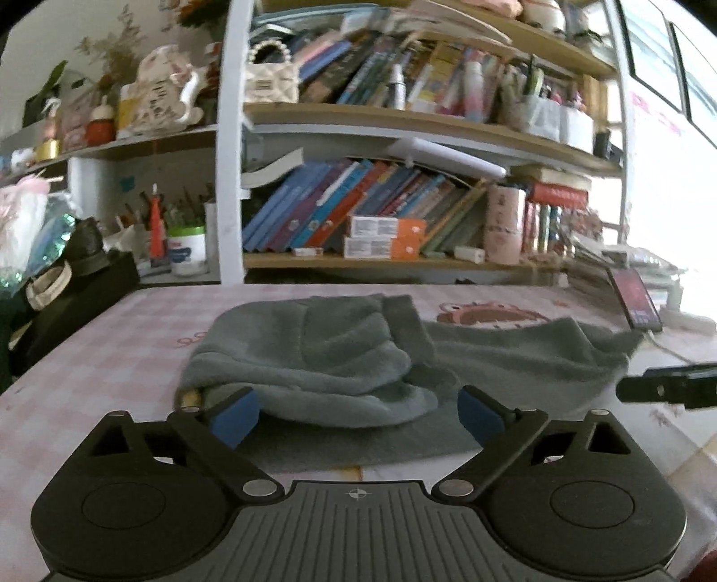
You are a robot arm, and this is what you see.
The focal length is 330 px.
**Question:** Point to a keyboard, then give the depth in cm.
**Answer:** The camera can't see the keyboard from here.

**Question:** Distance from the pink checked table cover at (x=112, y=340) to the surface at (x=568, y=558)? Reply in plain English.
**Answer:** From the surface at (x=568, y=558) to the pink checked table cover at (x=112, y=340) it is 44.8 centimeters.

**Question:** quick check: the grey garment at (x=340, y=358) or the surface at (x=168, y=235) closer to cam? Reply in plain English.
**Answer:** Of the grey garment at (x=340, y=358) and the surface at (x=168, y=235), the camera is closer to the grey garment at (x=340, y=358).

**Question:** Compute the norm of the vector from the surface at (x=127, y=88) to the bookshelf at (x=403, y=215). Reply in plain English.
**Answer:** The segment joining the surface at (x=127, y=88) and the bookshelf at (x=403, y=215) has a length of 65.2 centimeters.

